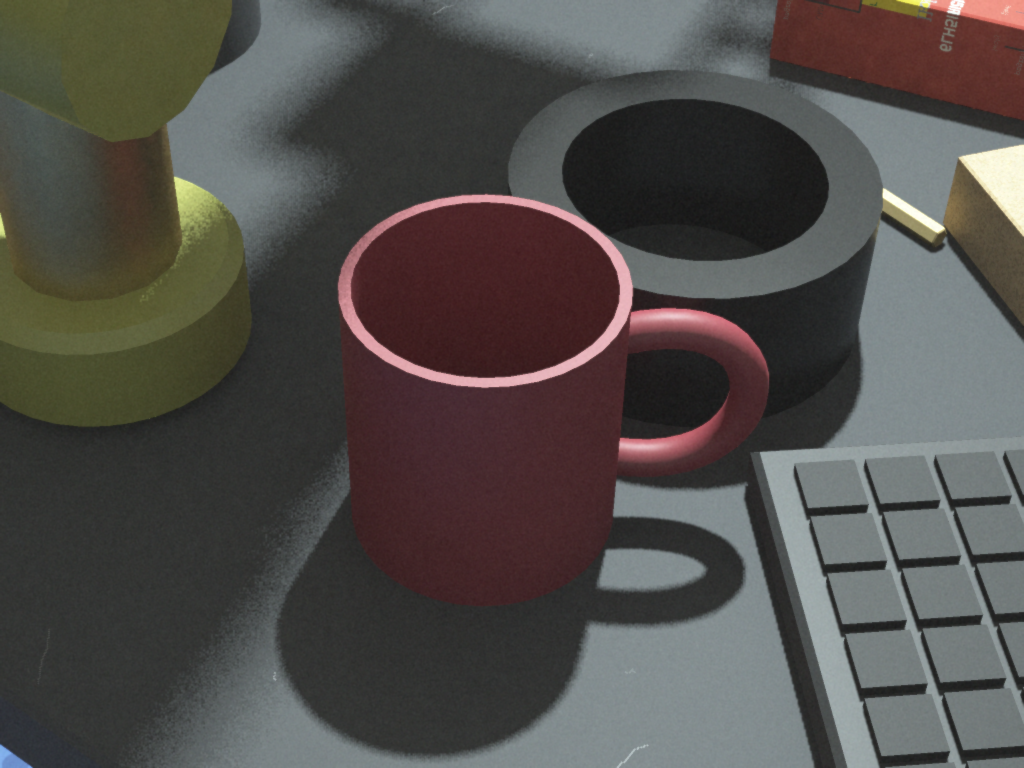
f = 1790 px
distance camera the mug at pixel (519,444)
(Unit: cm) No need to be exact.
42 cm
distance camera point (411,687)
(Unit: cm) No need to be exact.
44 cm
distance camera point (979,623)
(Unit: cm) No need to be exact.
44 cm
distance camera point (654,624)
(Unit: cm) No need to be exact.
45 cm
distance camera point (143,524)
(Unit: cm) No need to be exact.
47 cm
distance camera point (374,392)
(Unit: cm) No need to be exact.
42 cm
